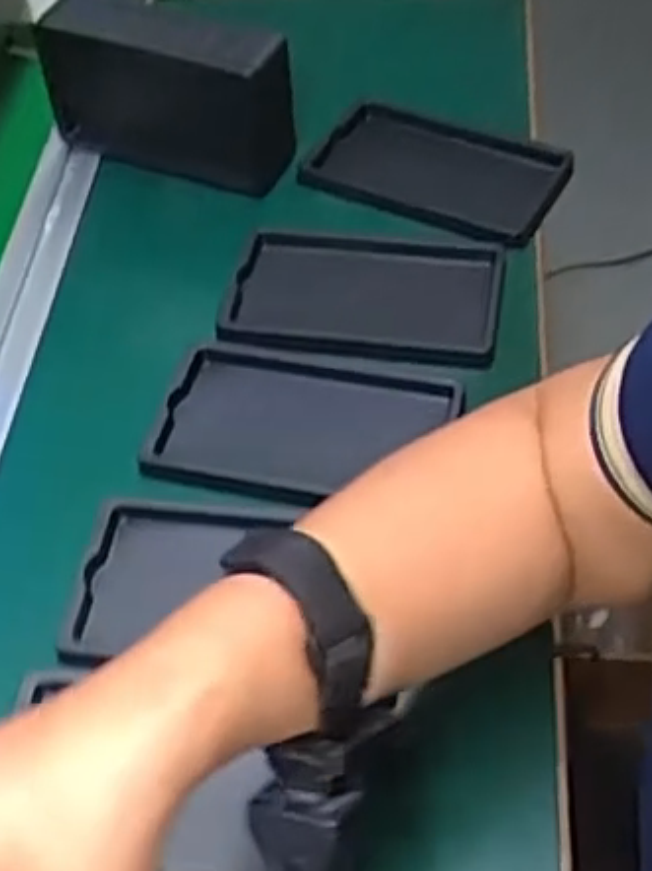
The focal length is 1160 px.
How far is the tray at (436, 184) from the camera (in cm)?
78.2
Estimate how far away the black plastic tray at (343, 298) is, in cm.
69.7
